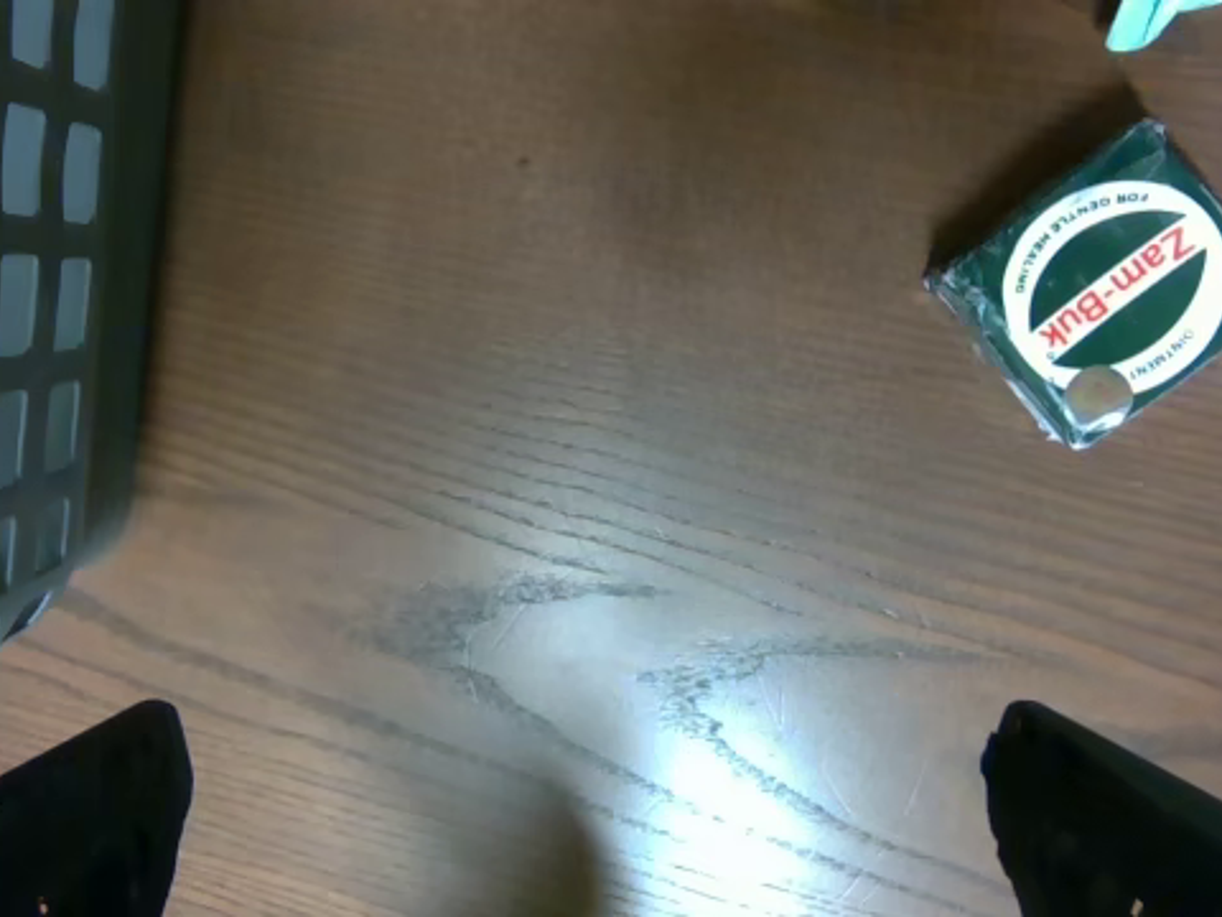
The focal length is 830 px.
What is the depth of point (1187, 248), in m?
0.210
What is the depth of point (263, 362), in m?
0.286
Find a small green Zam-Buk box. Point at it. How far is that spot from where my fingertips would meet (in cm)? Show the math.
Where the fingertips would meet: at (571, 753), depth ≈ 9.5 cm
Small green Zam-Buk box: at (1118, 284), depth ≈ 21.5 cm
Ahead = object depth - fingertip depth = 21.5 - 9.5 = 12.0 cm
Right of the fingertips ≈ 14.2 cm
Down from the fingertips ≈ -8.0 cm
Distance = √(ahead² + right² + down²) = √(12.0² + 14.2² + (-8.0)²) = 20.2 cm
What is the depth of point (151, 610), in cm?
31.2
